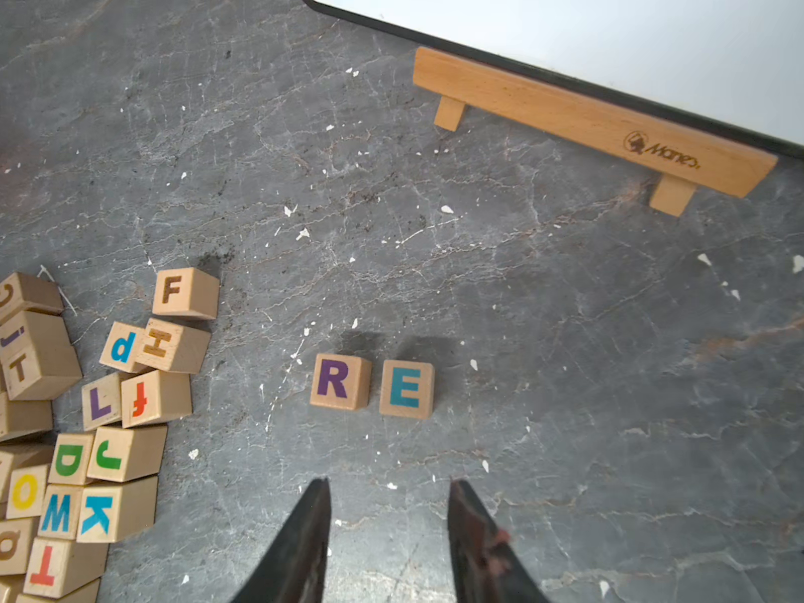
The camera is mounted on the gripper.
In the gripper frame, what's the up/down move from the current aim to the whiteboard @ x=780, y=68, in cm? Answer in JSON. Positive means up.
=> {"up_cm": 10.7}
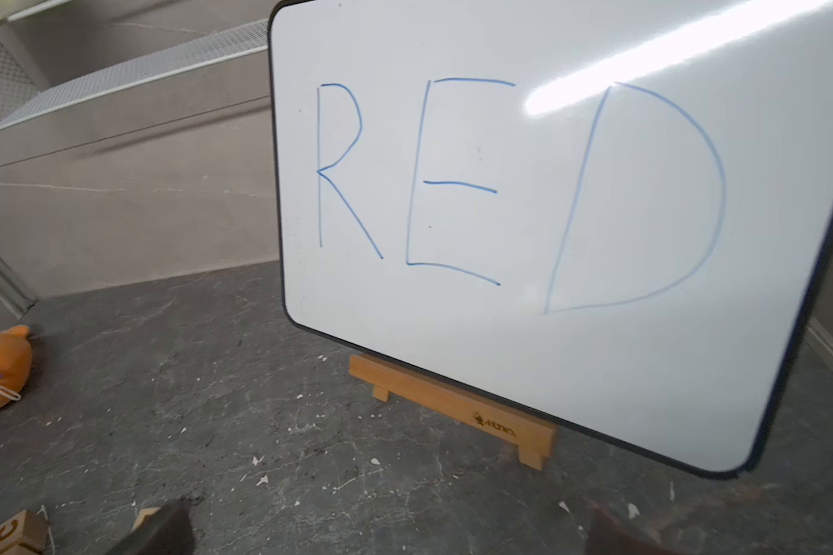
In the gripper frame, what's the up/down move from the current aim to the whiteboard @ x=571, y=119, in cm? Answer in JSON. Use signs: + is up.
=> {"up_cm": 6.4}
